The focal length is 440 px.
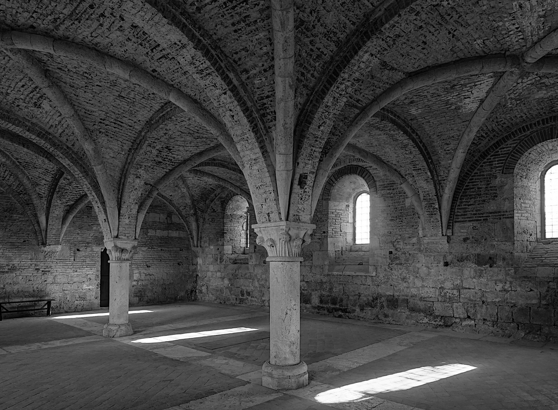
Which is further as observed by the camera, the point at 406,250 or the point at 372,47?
the point at 406,250

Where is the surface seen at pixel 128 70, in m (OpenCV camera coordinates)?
(-2.16, -1.93, 6.37)

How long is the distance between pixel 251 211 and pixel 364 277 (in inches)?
226

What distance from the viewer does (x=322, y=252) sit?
43.1 feet

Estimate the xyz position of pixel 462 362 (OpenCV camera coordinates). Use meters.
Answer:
(2.93, 2.52, 6.98)

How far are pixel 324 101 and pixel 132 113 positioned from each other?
161 inches

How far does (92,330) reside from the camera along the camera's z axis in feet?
34.9

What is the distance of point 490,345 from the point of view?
27.5 ft

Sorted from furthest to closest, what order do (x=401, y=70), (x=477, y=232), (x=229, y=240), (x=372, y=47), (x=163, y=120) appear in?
(x=229, y=240) → (x=477, y=232) → (x=163, y=120) → (x=401, y=70) → (x=372, y=47)

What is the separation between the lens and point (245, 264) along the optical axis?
1588 cm

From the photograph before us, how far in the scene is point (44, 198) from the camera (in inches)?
532

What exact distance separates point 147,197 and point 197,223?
668cm

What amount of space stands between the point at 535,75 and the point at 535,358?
4732mm

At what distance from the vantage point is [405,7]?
5.13 meters

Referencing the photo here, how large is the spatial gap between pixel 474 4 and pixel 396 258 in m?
7.14

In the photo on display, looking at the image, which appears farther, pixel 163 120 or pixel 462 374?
pixel 163 120

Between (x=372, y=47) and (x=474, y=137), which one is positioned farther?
(x=474, y=137)

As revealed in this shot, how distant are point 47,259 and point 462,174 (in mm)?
12764

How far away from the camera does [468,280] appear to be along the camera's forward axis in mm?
9960

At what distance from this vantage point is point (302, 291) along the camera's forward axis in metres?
13.5

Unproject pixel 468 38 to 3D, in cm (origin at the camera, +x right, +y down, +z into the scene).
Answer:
(266, -234, 615)

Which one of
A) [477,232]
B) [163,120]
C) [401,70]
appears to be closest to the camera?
[401,70]

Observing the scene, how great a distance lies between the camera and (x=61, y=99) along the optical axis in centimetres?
754
